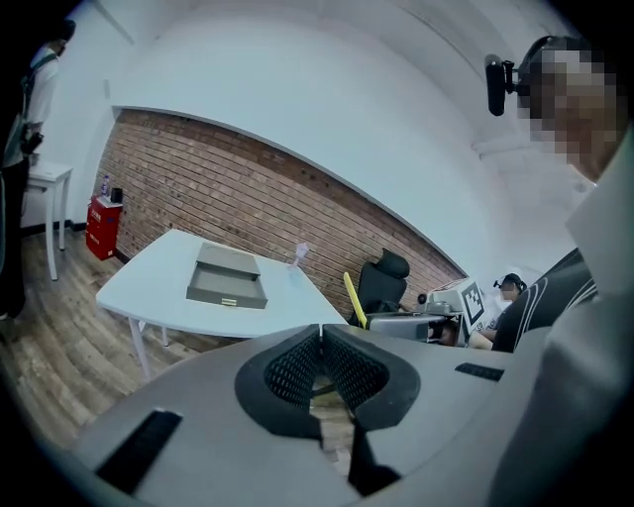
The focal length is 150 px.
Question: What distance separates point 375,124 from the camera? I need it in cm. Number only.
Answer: 82.8

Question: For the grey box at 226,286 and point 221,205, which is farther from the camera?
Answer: point 221,205

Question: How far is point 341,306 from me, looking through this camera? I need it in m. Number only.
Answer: 1.257

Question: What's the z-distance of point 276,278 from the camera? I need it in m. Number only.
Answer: 0.697

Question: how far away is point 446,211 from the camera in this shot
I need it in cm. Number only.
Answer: 108.8

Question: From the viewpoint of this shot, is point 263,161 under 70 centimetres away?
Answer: no

